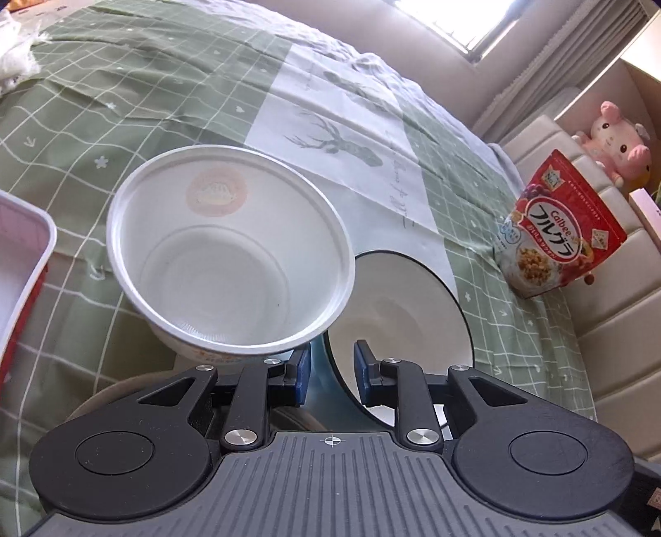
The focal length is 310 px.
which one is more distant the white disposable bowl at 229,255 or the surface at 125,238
The white disposable bowl at 229,255
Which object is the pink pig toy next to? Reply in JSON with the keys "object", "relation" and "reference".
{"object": "pink pig toy", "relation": "next to", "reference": "red Calbee bag"}
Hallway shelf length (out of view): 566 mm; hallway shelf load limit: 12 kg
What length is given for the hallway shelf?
566 mm
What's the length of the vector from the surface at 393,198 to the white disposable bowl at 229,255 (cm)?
~27.8 centimeters
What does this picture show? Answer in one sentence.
A gripper's two dark jaws reach toward two round white bowls on a green and white patterned bed cover, with a red snack bag and a pink pig toy in the background.
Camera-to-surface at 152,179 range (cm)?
~16.1 centimeters
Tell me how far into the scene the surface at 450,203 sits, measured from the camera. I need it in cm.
~53.2 centimeters
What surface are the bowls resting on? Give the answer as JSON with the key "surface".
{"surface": "bed with a patterned cover"}
